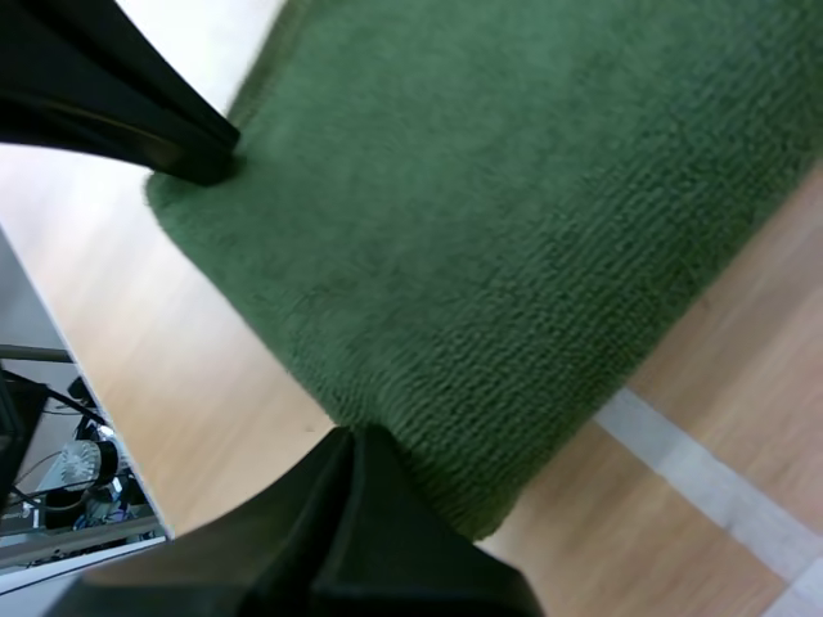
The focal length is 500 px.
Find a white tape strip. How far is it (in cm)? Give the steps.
Position in the image: (724, 495)
Endpoints: (693, 504), (724, 465)
Span in the image = √((724 − 693)² + (504 − 465)²) = 50 px
True span ≈ 1.2 cm
Depth = focal length × true span ÷ span in the image = 500 × 1.2 ÷ 50 = 12.0 cm
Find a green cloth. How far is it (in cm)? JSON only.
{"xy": [484, 193], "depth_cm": 12.0}
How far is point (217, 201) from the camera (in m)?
0.158
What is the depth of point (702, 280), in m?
0.107
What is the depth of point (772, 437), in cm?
11.8
